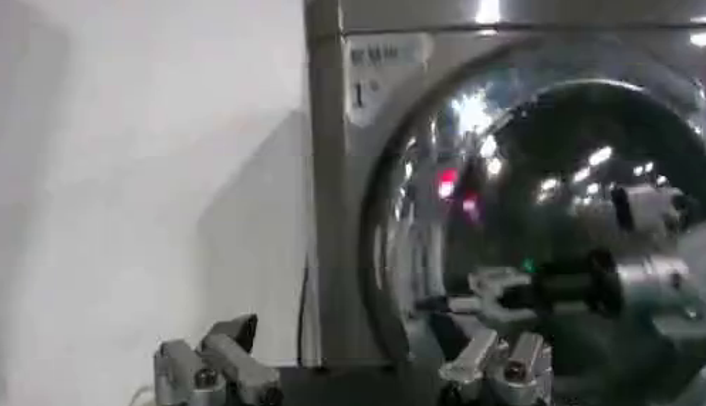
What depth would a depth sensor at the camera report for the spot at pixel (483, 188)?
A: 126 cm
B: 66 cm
B
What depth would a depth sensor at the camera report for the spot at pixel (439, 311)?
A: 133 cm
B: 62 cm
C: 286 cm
B
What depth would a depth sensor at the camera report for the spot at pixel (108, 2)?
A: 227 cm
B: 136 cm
B
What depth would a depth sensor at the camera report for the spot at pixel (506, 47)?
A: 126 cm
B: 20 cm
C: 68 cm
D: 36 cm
C
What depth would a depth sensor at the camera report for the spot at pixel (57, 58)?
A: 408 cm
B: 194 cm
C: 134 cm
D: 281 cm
C
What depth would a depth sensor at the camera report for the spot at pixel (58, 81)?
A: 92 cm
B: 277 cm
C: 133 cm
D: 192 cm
C
